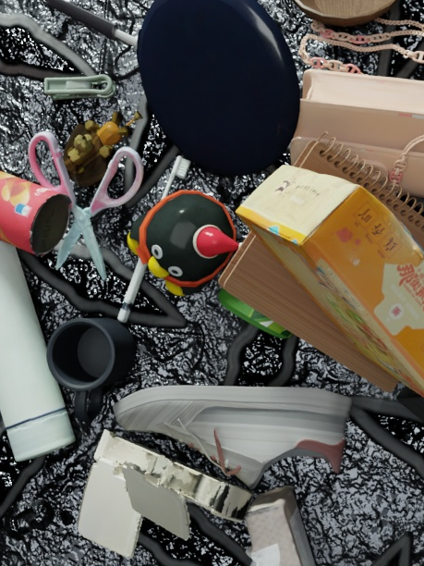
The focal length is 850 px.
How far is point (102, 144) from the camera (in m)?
0.86
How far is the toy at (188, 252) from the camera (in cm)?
83.7
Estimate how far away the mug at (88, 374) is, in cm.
86.7
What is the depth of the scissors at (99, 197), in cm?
87.9
